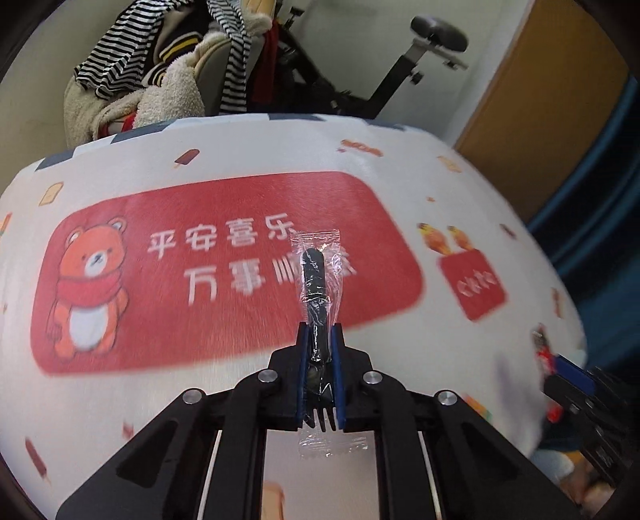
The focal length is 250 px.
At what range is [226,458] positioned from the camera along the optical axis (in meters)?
0.040

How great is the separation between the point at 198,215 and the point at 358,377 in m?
0.196

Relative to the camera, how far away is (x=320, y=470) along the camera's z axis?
116mm

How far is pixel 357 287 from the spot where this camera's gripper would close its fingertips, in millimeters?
76

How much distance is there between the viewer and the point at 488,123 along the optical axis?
1.318ft

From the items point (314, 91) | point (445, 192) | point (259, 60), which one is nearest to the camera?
point (445, 192)

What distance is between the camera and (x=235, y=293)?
0.562 ft

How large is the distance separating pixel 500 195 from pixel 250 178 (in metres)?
0.482

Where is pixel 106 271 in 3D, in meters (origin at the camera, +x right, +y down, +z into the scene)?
(-0.179, 0.005, 0.150)

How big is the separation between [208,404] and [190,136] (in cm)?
34.1

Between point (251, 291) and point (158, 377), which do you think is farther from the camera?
point (251, 291)

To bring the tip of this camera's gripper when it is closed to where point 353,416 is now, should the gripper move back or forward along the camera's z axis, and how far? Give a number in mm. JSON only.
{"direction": "back", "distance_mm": 70}

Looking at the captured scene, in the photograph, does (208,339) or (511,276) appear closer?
(208,339)

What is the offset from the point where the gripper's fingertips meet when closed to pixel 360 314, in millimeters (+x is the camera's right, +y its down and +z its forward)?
(32, 3, 53)

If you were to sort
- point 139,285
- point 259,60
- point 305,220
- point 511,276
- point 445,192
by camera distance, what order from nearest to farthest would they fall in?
point 139,285 < point 305,220 < point 511,276 < point 445,192 < point 259,60

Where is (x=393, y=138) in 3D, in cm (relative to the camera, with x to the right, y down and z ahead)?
(13.5, -23.0, 38.6)

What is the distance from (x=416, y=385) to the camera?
16.0 centimetres

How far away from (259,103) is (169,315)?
0.799 m

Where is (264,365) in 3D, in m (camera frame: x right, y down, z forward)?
(-0.035, 0.065, 0.148)

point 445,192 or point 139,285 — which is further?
point 445,192

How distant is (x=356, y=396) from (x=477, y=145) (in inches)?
25.05

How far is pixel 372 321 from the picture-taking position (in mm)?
183

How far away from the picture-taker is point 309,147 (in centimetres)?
30.2

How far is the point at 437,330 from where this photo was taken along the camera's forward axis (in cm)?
18.9

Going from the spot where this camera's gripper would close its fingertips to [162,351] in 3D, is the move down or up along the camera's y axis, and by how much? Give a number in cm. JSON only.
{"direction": "down", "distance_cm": 2.3}

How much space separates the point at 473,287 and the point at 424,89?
3.353 ft

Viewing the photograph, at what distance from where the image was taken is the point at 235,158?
0.853ft
